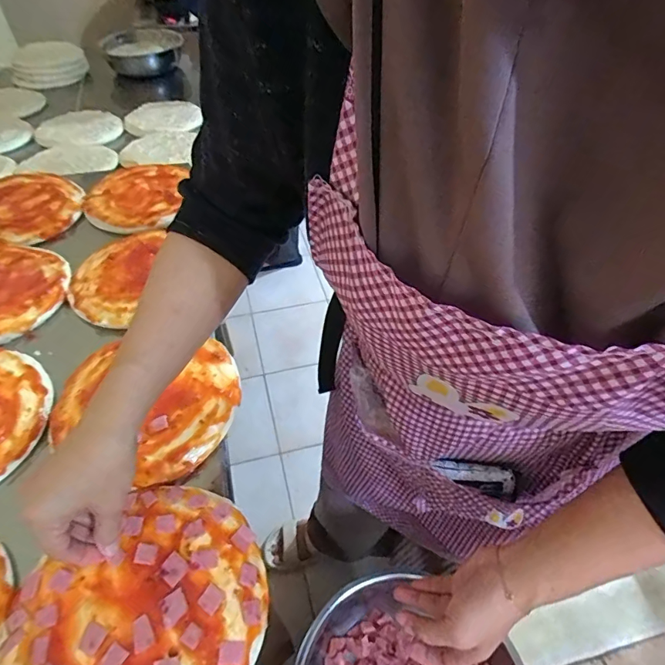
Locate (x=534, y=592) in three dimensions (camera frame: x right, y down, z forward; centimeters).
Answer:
(15.3, 19.7, 33.5)

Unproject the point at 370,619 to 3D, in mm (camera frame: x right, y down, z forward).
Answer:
(51, 380, 587)

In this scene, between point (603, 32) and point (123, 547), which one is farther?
point (123, 547)

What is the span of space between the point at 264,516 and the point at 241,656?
911 millimetres

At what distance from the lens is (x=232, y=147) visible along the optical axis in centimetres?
28.8

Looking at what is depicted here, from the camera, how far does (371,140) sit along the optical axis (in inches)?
7.06

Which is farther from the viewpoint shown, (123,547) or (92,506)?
(123,547)

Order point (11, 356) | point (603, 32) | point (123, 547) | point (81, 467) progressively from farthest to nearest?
point (11, 356), point (123, 547), point (81, 467), point (603, 32)

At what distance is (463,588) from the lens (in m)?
0.370

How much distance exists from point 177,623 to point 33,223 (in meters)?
0.669

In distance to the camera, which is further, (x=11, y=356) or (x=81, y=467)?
(x=11, y=356)

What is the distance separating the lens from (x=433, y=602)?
43.1 centimetres

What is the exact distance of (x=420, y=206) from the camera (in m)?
0.181

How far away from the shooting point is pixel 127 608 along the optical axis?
0.351 metres

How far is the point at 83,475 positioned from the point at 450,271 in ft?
0.970

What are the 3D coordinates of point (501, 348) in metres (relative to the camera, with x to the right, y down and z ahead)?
(0.074, 0.007, 0.194)

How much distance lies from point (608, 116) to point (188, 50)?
1717 millimetres

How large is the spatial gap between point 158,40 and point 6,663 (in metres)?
1.670

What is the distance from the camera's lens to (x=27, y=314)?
23.24 inches

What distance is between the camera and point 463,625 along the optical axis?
349mm

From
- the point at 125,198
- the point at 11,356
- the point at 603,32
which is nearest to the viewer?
the point at 603,32

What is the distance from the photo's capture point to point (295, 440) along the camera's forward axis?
1.365 m

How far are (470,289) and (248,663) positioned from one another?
0.327 metres
